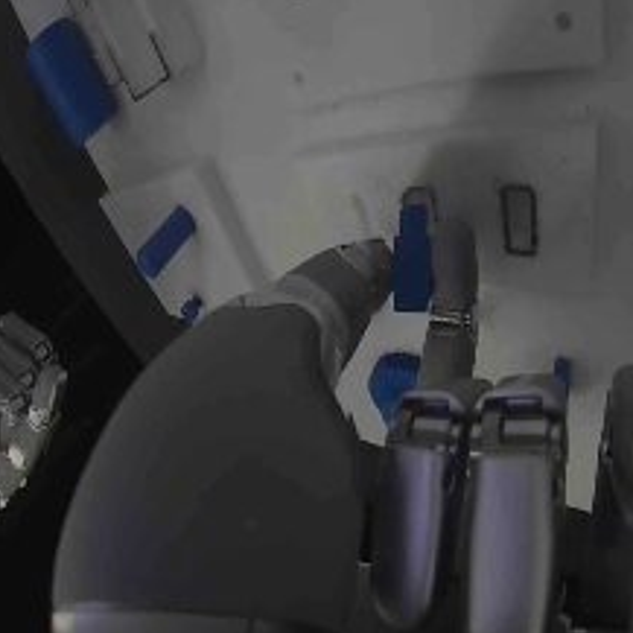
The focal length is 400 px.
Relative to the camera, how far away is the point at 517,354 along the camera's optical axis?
0.544ft

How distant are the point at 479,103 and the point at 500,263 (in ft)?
0.156

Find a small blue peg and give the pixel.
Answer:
(415, 249)

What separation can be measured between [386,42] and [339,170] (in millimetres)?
49

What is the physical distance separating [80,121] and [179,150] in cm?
6.5

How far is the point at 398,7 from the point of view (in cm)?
10.2

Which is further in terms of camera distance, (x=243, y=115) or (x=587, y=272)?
(x=243, y=115)

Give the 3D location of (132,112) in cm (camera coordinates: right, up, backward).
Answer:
(-11.4, 10.0, -22.0)

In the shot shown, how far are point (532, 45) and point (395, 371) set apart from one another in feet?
0.491

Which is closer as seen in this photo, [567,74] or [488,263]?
[567,74]

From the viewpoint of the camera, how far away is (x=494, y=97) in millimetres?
108

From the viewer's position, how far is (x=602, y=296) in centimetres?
12.3

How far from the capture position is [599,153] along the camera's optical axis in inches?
3.81

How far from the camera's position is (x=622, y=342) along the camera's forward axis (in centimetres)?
12.7

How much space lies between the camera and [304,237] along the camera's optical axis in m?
0.202

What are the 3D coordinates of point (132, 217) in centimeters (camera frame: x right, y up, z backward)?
(-13.6, 5.9, -27.4)

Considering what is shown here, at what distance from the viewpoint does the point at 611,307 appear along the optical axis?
12.3 centimetres

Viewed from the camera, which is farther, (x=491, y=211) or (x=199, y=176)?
(x=199, y=176)
